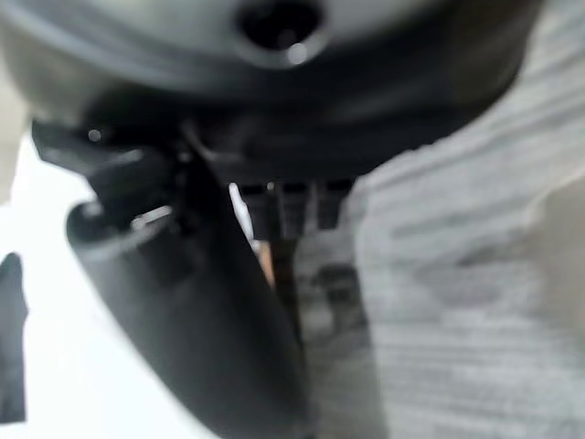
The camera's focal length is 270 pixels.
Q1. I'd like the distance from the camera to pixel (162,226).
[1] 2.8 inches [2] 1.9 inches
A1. 1

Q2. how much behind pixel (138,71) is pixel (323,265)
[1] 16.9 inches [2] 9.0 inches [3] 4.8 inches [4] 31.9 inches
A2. 4

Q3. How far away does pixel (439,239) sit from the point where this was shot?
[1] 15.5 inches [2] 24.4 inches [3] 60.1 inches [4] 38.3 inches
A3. 2

